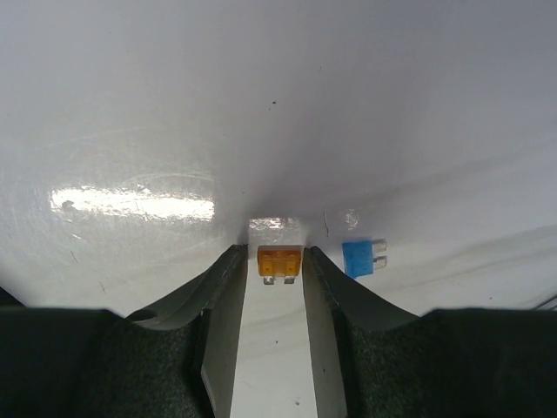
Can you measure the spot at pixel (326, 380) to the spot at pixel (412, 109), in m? 0.091 m
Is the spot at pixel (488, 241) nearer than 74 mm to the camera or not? No
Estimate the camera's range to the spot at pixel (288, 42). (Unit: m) 0.106 m
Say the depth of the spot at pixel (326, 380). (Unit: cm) 8.0 cm
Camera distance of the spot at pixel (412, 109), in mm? 117 mm
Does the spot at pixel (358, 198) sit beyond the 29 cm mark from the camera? No
